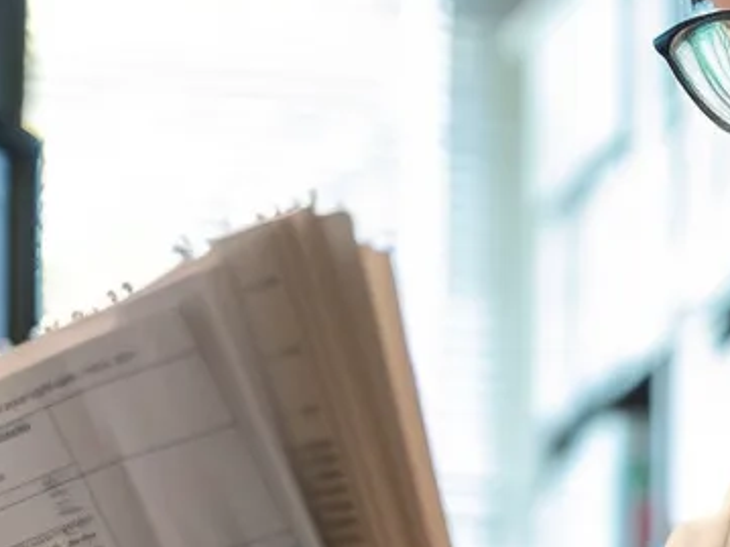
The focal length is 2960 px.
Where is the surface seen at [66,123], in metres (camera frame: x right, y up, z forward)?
(-0.52, 0.26, 5.12)

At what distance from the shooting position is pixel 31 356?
2.67 feet

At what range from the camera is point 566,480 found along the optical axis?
16.9 feet

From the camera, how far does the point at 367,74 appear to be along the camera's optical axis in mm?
5379

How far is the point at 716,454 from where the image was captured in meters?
4.35

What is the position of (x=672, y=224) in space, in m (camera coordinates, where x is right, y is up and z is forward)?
(0.47, 0.08, 4.63)

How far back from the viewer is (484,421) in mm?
5352

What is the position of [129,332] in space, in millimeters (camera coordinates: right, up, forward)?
(-63, -16, 785)

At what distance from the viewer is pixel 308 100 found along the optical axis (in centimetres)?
531

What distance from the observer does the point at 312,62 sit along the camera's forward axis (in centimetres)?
535

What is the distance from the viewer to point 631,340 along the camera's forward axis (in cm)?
481

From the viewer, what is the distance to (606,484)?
4867mm
